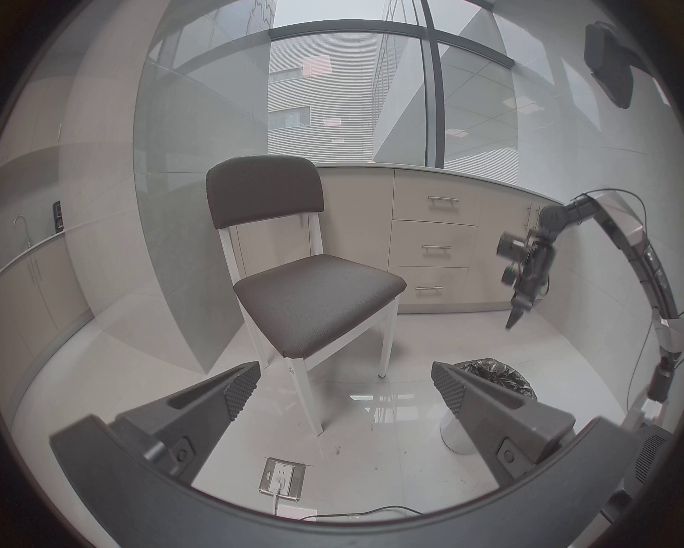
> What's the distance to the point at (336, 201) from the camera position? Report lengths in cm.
Somewhere near 77.6 cm.
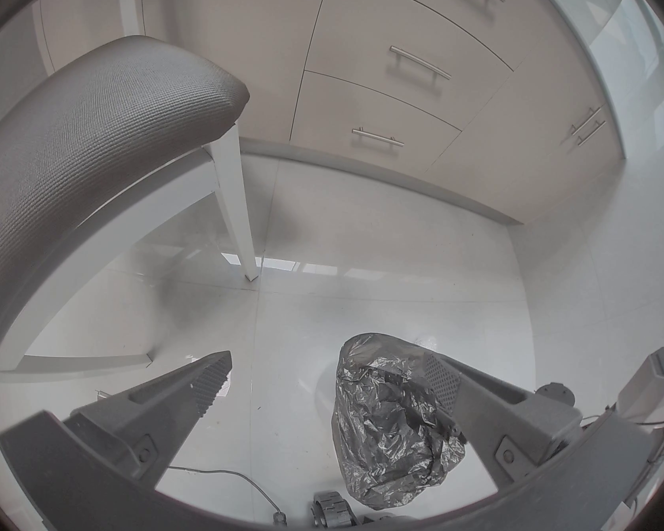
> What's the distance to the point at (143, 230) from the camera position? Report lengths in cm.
Somewhere near 12.4 cm.
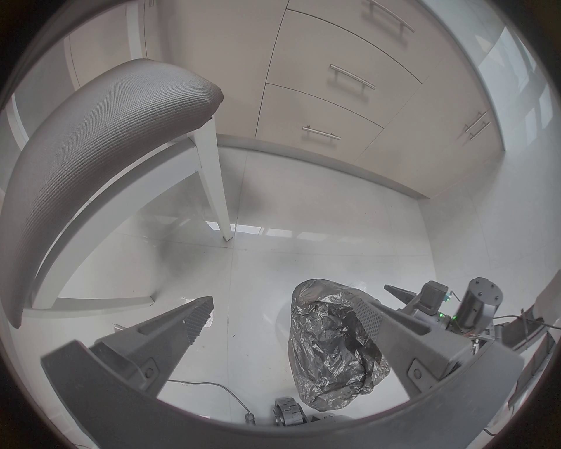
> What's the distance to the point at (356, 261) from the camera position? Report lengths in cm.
Somewhere near 59.3 cm.
